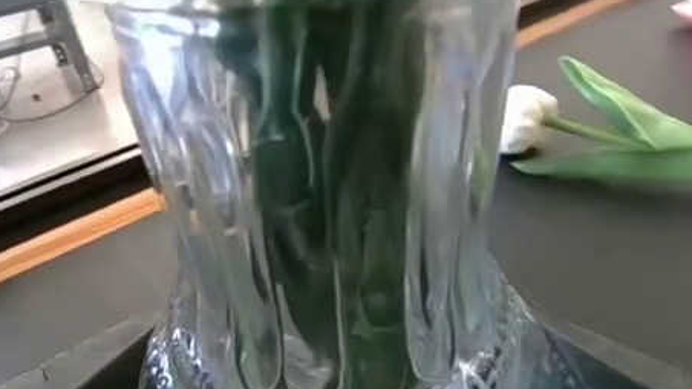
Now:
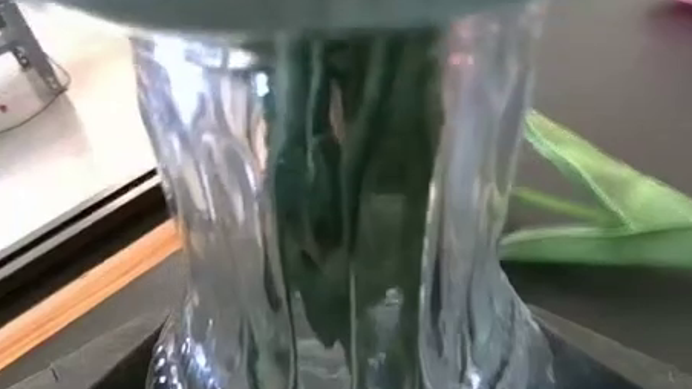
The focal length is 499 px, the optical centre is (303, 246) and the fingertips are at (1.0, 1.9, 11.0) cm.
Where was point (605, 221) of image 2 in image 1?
[633, 145]
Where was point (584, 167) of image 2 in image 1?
[620, 102]
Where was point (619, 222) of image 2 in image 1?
[645, 145]
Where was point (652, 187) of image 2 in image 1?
[673, 122]
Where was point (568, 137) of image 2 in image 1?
[607, 82]
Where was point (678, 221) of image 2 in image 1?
out of view
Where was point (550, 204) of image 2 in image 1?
[589, 137]
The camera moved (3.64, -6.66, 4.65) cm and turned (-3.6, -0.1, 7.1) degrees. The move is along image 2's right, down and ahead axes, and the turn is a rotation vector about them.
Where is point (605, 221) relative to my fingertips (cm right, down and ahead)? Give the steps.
In image 1: (633, 145)
Lens distortion: small
Corrected for the turn = (633, 145) rotated by (3.6, 0.1, -7.1) degrees = (623, 71)
Parallax in y = 71 - 221 = -150 px
Pixels from centre = 71 - 246 = -175 px
Depth = (focal length × move down - pixels from centre × move ahead) / parallax = (499 × (-6.66) - (-175) × 4.65) / (-150) = (-3323.34 - (-813.75)) / (-150) = -2509.59 / (-150) = 16.7 cm
Right of the camera = (x - centre x) × depth / focal length = (605 - 303) × 16.7 / 499 = 10.1 cm
Down from the camera = (y - centre y) × depth / focal length = (221 - 246) × 16.7 / 499 = -0.8 cm
Offset = (right, down, depth) - fingertips = (10.1, -0.8, 16.7) - (1.0, 1.9, 11.0) = (9.1, -2.7, 5.7) cm
Would the fingertips close on that exact spot? no
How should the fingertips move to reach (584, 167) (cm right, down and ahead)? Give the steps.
In image 1: (620, 102)
Lens distortion: small
Corrected for the turn = (620, 102) rotated by (3.6, 0.1, -7.1) degrees = (606, 28)
Parallax in y = 28 - 167 = -139 px
Pixels from centre = 28 - 246 = -218 px
Depth = (focal length × move down - pixels from centre × move ahead) / parallax = (499 × (-6.66) - (-218) × 4.65) / (-139) = (-3323.34 - (-1013.7)) / (-139) = -2309.64 / (-139) = 16.6 cm
Right of the camera = (x - centre x) × depth / focal length = (584 - 303) × 16.6 / 499 = 9.3 cm
Down from the camera = (y - centre y) × depth / focal length = (167 - 246) × 16.6 / 499 = -2.6 cm
Offset = (right, down, depth) - fingertips = (9.3, -2.6, 16.6) - (1.0, 1.9, 11.0) = (8.3, -4.5, 5.6) cm
Would the fingertips close on that exact spot? no
